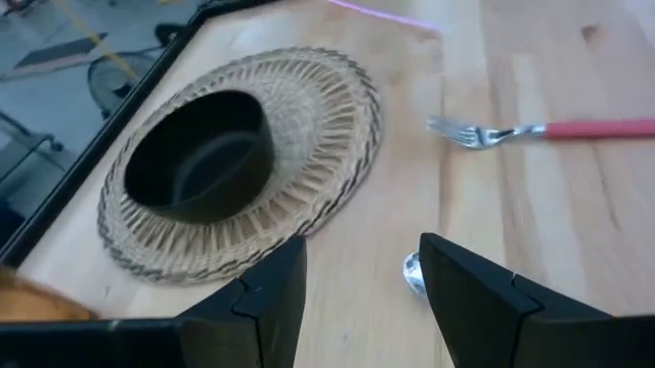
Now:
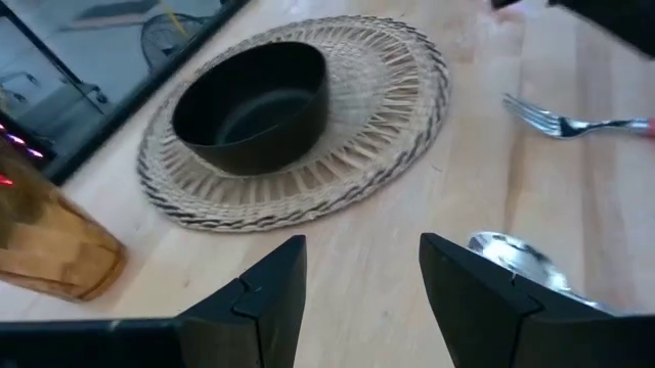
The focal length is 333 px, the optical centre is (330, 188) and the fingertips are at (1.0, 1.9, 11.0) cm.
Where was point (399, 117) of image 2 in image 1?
[339, 146]
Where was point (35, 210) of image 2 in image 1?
out of view
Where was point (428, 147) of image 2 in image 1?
[367, 173]
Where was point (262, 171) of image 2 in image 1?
[220, 217]
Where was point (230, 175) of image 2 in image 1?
[191, 224]
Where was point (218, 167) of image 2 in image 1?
[178, 218]
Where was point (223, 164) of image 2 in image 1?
[182, 215]
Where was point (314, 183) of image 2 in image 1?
[269, 222]
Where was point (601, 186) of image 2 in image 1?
[515, 188]
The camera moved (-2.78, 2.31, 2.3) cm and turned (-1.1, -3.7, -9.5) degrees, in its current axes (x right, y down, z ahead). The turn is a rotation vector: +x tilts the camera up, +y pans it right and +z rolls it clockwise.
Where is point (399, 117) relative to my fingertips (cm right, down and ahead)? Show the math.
Match in image 1: (339, 146)
Lens distortion: small
Without the rotation = (339, 146) rotated by (1.1, 3.7, 9.5) degrees = (368, 143)
Disparity in x = 368 - 399 = -31 px
Pixels from centre = 368 - 330 = 38 px
Depth = (focal length · move right - pixels from centre · move ahead) / disparity = (333 · (-2.78) - 38 · 2.3) / (-31) = (-925.74 - 87.4) / (-31) = -1013.14 / (-31) = 32.7 cm
Right of the camera = (x - centre x) · depth / focal length = (399 - 330) · 32.7 / 333 = 6.8 cm
Down from the camera = (y - centre y) · depth / focal length = (117 - 188) · 32.7 / 333 = -7.0 cm
Offset = (right, down, depth) - fingertips = (6.8, -7.0, 32.7) - (1.0, 1.9, 11.0) = (5.8, -8.9, 21.7) cm
Between the fingers? no
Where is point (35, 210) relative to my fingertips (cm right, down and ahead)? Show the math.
Match in image 1: out of view, so can't triangulate
Depth ≈ 23.7 cm
Right of the camera ≈ -21.3 cm
Down from the camera ≈ 1.6 cm
Offset = (right, down, depth) - fingertips = (-21.3, 1.6, 23.7) - (1.0, 1.9, 11.0) = (-22.3, -0.3, 12.7) cm
Between the fingers? no
